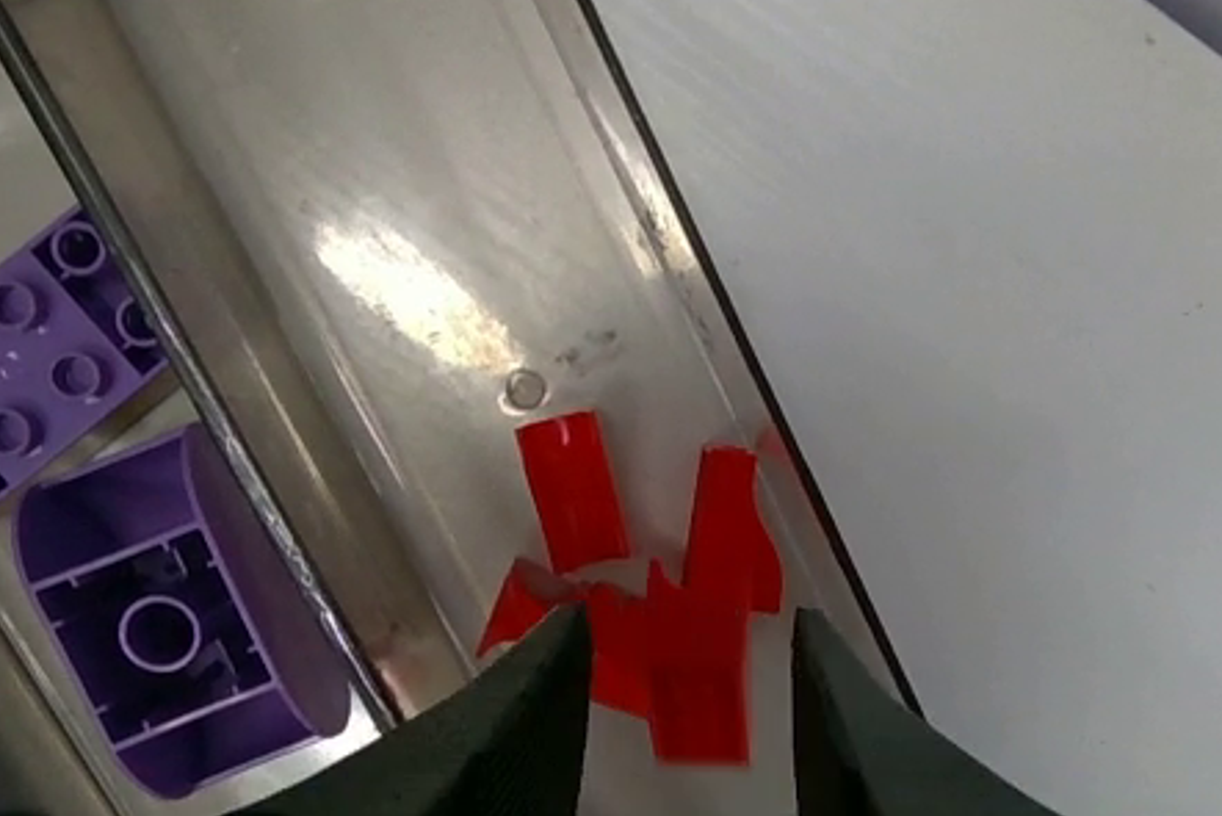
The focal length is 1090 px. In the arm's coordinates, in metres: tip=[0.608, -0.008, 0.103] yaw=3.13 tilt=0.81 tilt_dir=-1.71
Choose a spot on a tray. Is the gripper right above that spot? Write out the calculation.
Tray: at (405, 131)
Going straight down, the gripper lands at: (655, 550)
Error right in the image: about -0.050 m
Error up in the image: about 0.083 m
Image right, in the arm's axes = (cos(yaw), sin(yaw)) = (cos(3.13), sin(3.13)) = (-1.000, 0.012)
Image up, in the arm's axes = (-sin(yaw), cos(yaw)) = (-0.012, -1.000)
Move = error right * image right + error up * image up = -0.050 * (-1.000, 0.012) + 0.083 * (-0.012, -1.000) = (0.049, -0.084) m
New position = tip + move = (0.608, -0.008) + (0.049, -0.084) = (0.657, -0.092) m
Length of the move = sqrt(0.049^2 + (-0.084)^2) = 0.097 m
Lined up (within 0.02 m)? 0.097 >= 0.02, so no
